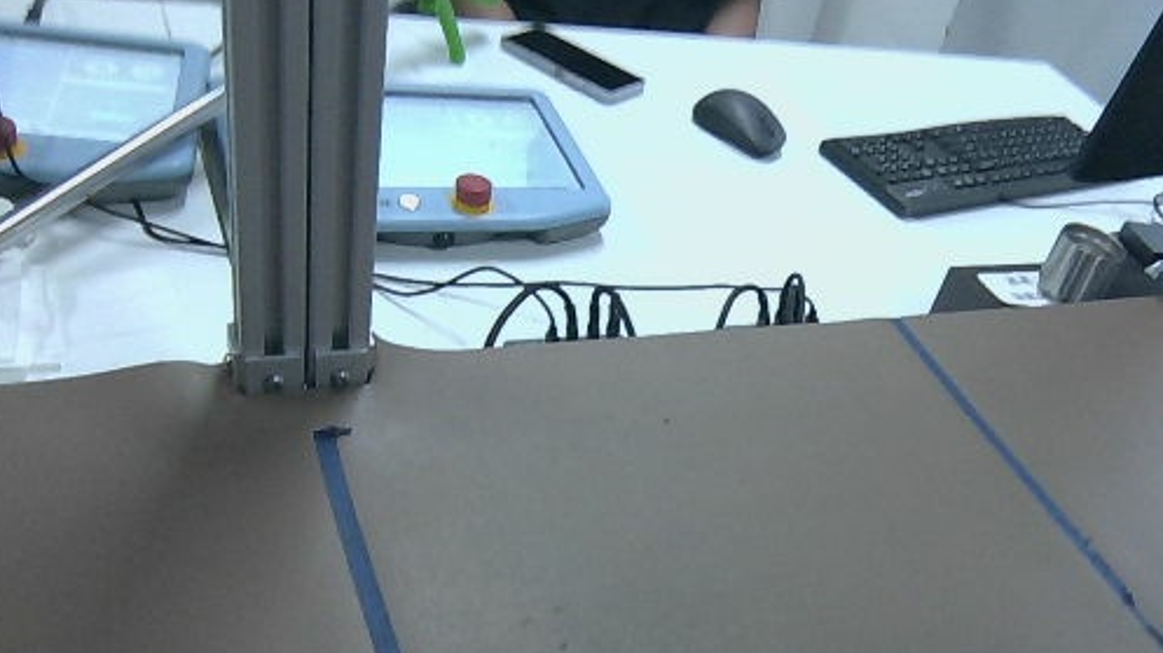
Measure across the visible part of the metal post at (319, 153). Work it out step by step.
Real span ≈ 6.1 cm
Opposite edges: (230, 153), (377, 153)
Span in the image = 377 - 230 = 147 px
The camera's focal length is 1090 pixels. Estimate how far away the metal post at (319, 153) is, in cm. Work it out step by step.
Depth = focal length · real span / span in the image = 1090 · 6.1 / 147 = 45.2 cm
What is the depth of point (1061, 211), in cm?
139.6
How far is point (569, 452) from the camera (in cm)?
64.3
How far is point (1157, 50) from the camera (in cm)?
80.6
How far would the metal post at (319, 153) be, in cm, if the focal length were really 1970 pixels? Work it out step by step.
Depth = focal length · real span / span in the image = 1970 · 6.1 / 147 = 81.7 cm
